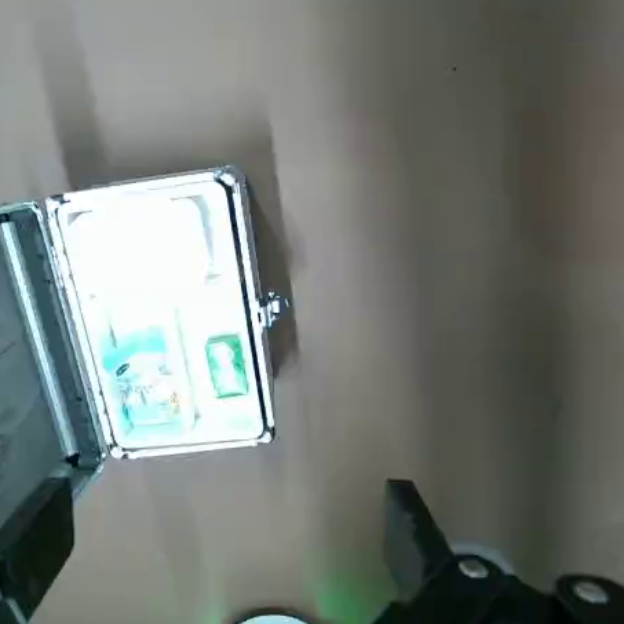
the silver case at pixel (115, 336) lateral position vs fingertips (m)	left: 0.14
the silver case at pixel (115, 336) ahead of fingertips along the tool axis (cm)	35
